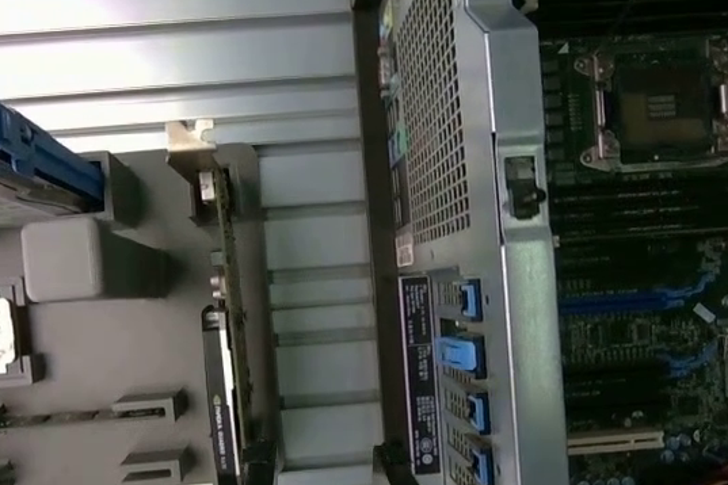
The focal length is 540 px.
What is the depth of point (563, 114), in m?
0.316
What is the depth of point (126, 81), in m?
0.332
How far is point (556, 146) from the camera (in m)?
0.316
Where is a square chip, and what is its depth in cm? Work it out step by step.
Position in the image: (662, 100)
Endpoints: (613, 112), (713, 112)
Span in pixels = 713 - 613 = 100 px
Physical span: about 6.1 cm
Depth = focal length * physical span / span in pixels = 540 * 6.1 / 100 = 32.9 cm
